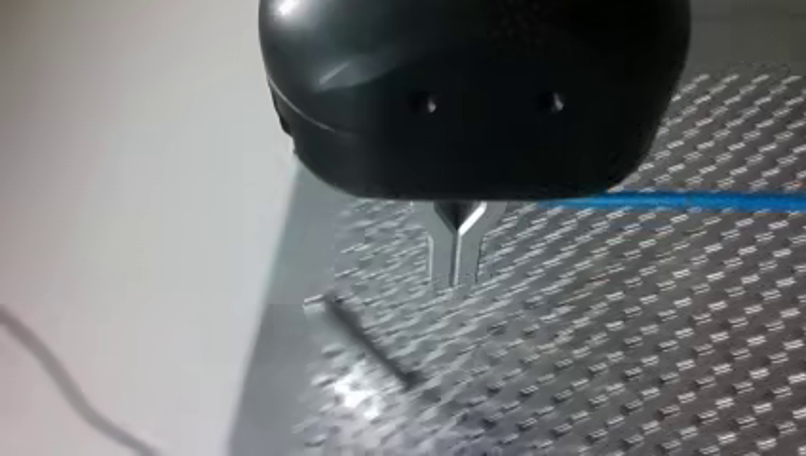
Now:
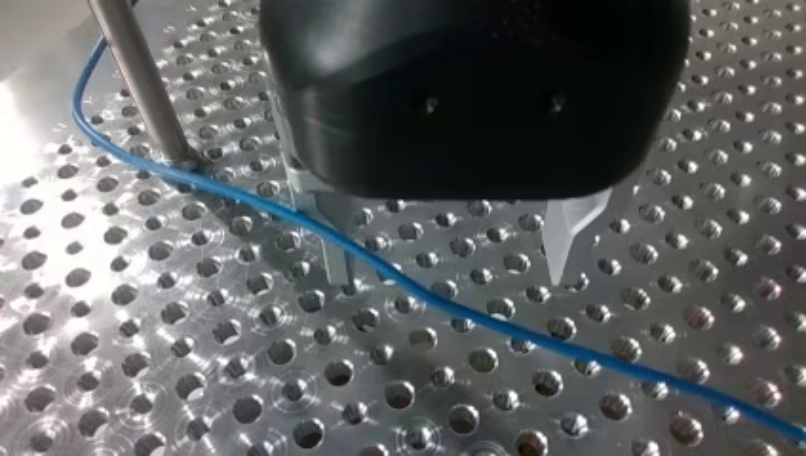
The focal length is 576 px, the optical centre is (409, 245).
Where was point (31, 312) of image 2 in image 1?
out of view
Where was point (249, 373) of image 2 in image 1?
out of view
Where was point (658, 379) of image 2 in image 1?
out of view
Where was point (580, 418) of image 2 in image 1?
out of view
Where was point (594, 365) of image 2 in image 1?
out of view
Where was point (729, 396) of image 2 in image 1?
out of view
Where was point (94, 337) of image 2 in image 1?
out of view
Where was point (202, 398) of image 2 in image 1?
out of view
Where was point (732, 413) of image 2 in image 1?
out of view
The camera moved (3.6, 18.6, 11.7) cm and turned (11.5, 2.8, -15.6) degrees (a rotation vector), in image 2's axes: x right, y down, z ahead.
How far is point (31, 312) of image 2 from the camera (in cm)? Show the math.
Same point in image 1: out of view, so can't triangulate
Estimated depth ≈ 19.4 cm
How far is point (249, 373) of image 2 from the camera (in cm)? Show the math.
Same point in image 1: out of view, so can't triangulate
Estimated depth ≈ 17.9 cm
